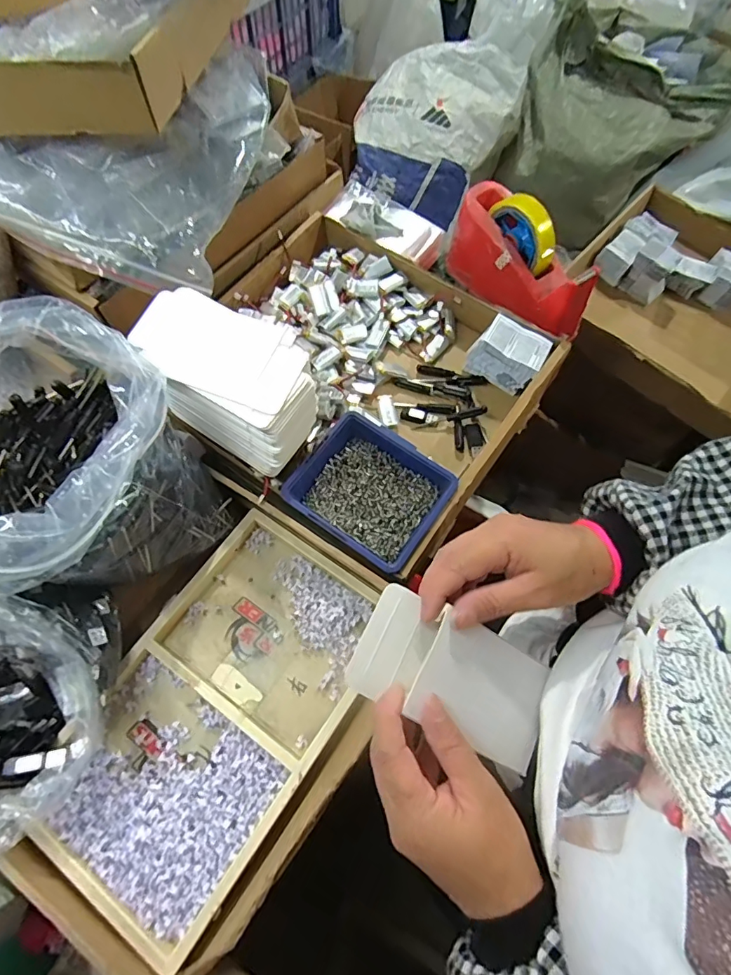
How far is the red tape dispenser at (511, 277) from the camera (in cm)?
59.9
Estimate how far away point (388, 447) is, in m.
0.48
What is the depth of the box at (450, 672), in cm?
30.8
